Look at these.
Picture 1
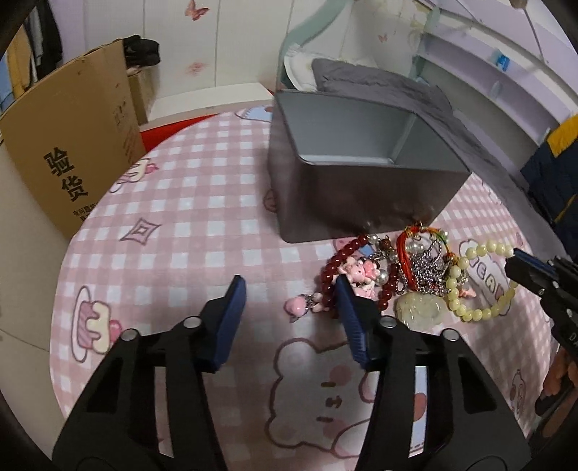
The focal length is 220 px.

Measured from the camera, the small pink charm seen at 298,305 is 4.8 inches away.
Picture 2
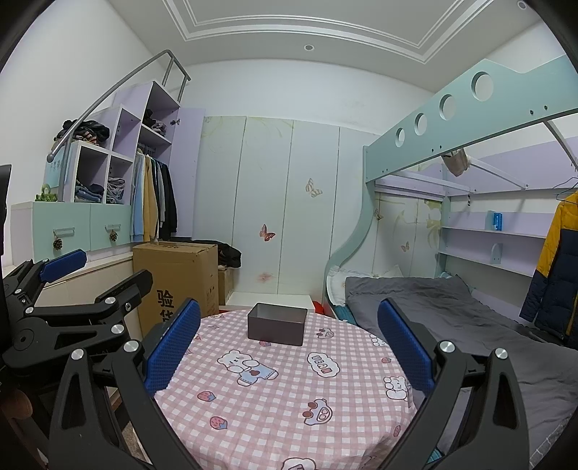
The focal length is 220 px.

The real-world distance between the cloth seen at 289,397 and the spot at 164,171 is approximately 64.3 inches.
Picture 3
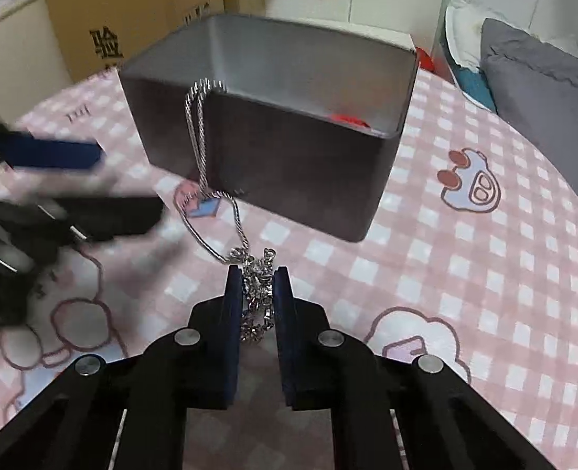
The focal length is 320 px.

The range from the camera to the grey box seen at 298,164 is 5.3 inches.
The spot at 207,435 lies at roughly 4.3 inches from the camera.
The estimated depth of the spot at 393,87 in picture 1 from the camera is 39.9 inches.
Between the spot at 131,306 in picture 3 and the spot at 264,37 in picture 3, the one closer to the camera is the spot at 131,306 in picture 3.
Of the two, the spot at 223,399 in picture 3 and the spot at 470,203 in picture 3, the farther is the spot at 470,203 in picture 3.
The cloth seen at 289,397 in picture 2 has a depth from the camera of 12.5 inches.
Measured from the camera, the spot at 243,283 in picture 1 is 4.4 inches away.
